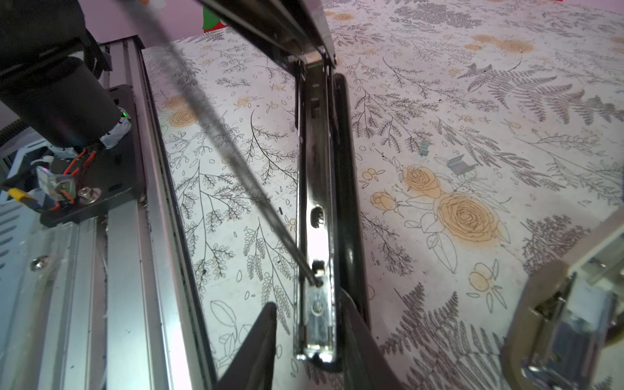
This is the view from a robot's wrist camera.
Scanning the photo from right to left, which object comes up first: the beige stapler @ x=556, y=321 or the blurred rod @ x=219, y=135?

the beige stapler

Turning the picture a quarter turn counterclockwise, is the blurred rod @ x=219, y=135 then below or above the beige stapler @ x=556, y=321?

below

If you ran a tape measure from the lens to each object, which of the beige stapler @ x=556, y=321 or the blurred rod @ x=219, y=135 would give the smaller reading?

the beige stapler

